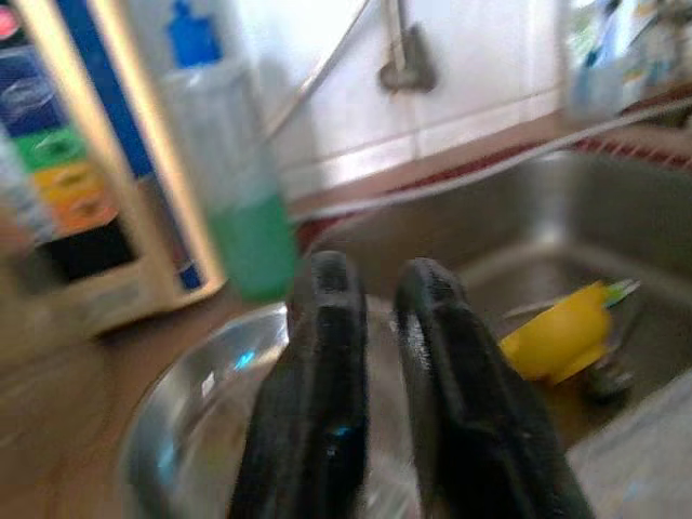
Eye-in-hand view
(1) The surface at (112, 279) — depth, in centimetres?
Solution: about 29.2 cm
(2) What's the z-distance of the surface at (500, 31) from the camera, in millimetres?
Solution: about 581 mm
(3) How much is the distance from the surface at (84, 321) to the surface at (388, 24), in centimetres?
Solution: about 42.5 cm
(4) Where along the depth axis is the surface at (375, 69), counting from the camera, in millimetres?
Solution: about 515 mm
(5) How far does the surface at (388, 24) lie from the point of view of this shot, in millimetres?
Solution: about 486 mm
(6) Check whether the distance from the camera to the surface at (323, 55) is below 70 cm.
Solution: yes
